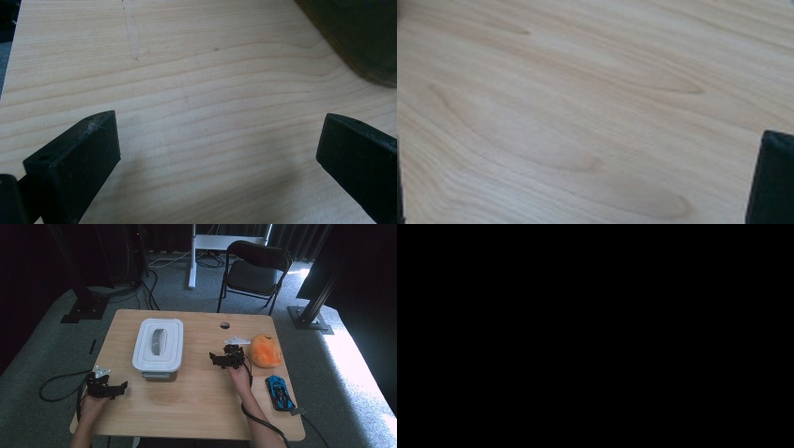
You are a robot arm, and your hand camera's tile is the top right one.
Quick one: depth of the point at (782,178)? (Unit: centimeters) No need to be exact. Spell it out. Answer: Nine centimetres.
depth of the point at (436,174)
(Unit: centimeters) No need to be exact. Spell it out. Answer: Nineteen centimetres.
Depth of the point at (644,4) minus depth of the point at (782,206)? (Unit: centimeters) No need to be exact. Spell it out. Answer: Seventeen centimetres.
please estimate depth for the point at (611,163)
(Unit: centimeters) No need to be exact. Spell it out. Answer: Twenty centimetres.
Distance between the point at (514,80) and the point at (782,178) please
(Unit: centimeters) No need to be exact. Spell it out. Answer: Sixteen centimetres.
Depth of the point at (514,80) from the viewer? (Unit: centimeters) No need to be exact. Spell it out. Answer: Twenty-three centimetres.
Distance of the point at (719,98) from the lens? (Unit: centimeters) No need to be exact. Spell it out. Answer: Twenty-two centimetres.
In the actual world, the point at (436,174) is how far from the point at (719,98)? (Unit: centimeters) No need to be exact. Spell it out. Answer: Fourteen centimetres.
